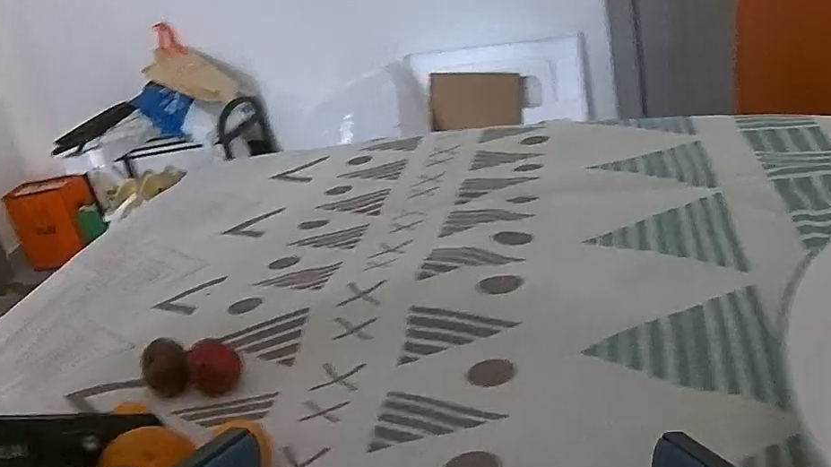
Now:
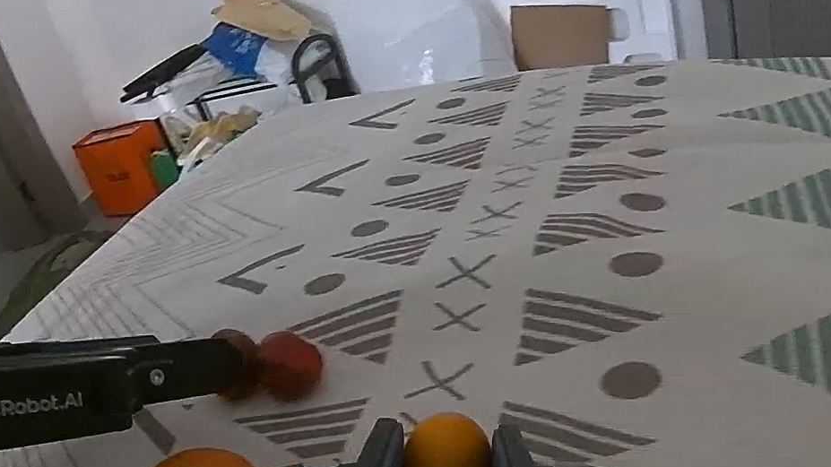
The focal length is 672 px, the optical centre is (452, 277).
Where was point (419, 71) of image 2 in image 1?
[339, 134]
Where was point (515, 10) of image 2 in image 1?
[433, 77]
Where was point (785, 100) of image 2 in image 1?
[649, 154]
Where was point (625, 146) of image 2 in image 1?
[503, 195]
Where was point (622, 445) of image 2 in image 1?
[479, 419]
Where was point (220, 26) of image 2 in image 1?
[150, 85]
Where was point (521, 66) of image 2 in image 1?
[432, 129]
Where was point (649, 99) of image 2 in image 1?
[530, 156]
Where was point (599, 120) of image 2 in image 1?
[484, 174]
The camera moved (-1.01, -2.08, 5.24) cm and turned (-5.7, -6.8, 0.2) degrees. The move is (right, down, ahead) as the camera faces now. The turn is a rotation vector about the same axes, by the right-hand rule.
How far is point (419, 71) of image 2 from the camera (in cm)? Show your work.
In image 1: (339, 134)
Lens distortion: small
With the camera's turn undone = (339, 134) rotated by (5.7, 6.8, -0.2) degrees = (417, 65)
Shift in y = 65 − 71 = -6 px, too small to triangulate
Estimated depth ≈ 159.2 cm
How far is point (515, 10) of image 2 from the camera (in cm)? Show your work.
In image 1: (433, 77)
Lens distortion: too large to triangulate
Estimated depth ≈ 154.6 cm
